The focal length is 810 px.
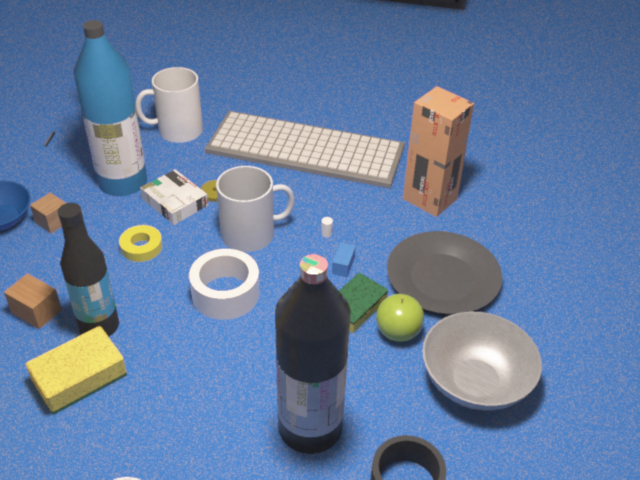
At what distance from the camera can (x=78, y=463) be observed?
1.044 metres

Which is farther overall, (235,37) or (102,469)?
(235,37)

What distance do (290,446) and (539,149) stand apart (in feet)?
2.651

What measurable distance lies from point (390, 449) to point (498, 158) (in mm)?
702

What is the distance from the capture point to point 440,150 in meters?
1.313

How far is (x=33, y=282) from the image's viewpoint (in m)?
1.209

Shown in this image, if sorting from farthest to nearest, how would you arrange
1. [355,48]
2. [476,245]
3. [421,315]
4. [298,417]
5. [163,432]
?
[355,48], [476,245], [421,315], [163,432], [298,417]

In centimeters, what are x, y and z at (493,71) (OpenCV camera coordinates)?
(37.8, -36.7, 175.4)

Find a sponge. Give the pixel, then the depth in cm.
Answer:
(76, 369), 110.2 cm

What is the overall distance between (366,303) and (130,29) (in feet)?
3.273

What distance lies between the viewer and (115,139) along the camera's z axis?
1344 millimetres

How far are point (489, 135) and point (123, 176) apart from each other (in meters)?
0.706

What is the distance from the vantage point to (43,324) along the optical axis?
1.207 m

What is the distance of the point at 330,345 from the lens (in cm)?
91.3

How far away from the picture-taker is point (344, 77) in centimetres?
172.4

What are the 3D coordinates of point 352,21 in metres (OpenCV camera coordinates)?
(0.077, -0.516, 1.901)

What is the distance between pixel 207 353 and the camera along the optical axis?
1.178 meters

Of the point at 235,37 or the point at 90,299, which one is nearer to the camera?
the point at 90,299

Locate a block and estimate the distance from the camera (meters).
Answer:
(33, 301), 1.181 meters
